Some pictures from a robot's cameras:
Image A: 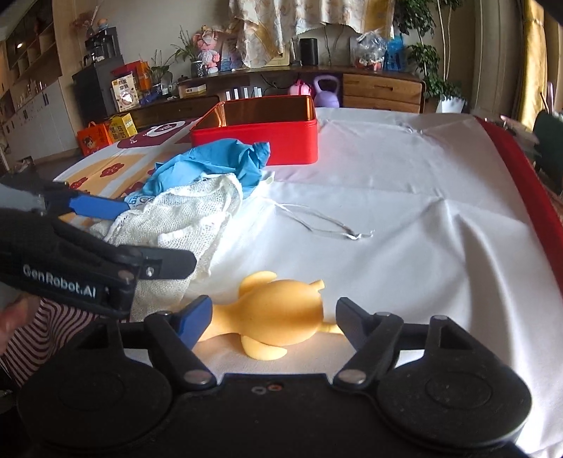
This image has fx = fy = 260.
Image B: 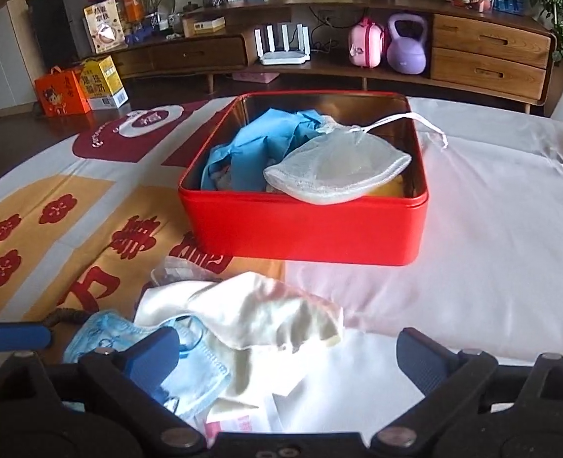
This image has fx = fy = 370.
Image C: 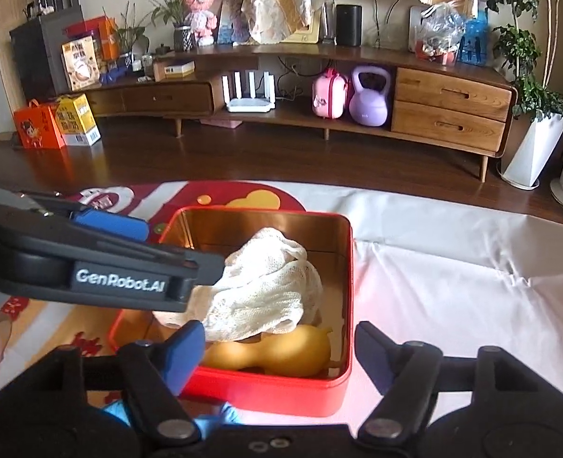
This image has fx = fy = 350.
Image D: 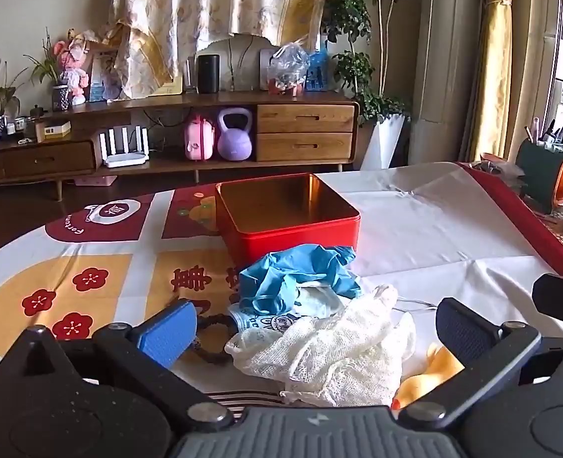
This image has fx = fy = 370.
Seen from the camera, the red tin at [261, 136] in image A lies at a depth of 32.8 cm.
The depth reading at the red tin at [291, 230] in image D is 48.6 cm.
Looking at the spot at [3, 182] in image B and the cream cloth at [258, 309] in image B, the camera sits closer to the cream cloth at [258, 309] in image B.
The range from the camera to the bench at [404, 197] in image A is 26.7 cm.
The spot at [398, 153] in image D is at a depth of 216.0 cm.
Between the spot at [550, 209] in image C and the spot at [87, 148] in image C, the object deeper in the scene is the spot at [87, 148] in image C.
